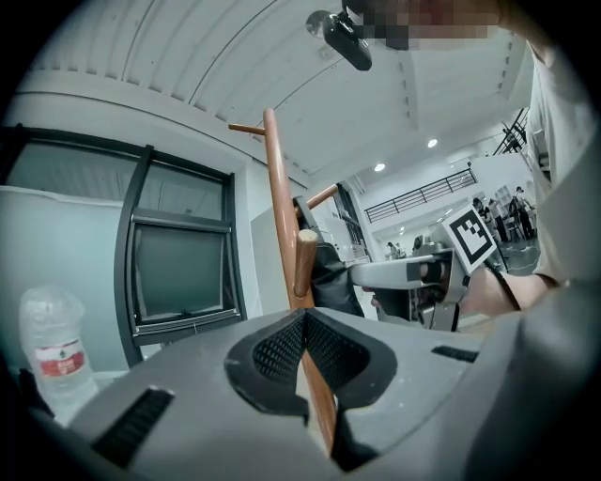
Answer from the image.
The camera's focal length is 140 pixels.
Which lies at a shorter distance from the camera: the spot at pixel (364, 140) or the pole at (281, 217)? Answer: That's the pole at (281, 217).
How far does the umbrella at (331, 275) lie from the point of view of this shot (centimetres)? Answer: I'd estimate 17.8 cm.
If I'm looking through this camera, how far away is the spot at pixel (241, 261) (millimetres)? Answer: It's about 1228 mm away.
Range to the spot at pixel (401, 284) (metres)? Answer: 0.127 m from the camera.
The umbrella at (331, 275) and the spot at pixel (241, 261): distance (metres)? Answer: About 1.213 m.
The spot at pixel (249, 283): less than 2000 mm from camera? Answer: Yes
